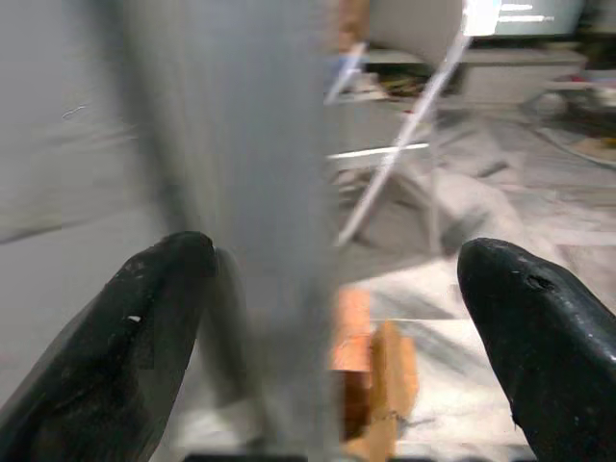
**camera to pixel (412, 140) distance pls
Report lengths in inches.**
I'd estimate 36.2 in.

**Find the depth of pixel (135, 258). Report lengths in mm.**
79 mm, roughly.

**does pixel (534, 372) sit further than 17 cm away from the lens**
No.

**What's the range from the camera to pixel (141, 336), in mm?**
65 mm.

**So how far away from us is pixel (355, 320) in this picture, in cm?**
79.9 cm.

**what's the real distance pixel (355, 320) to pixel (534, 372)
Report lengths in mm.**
I'd say 746 mm.

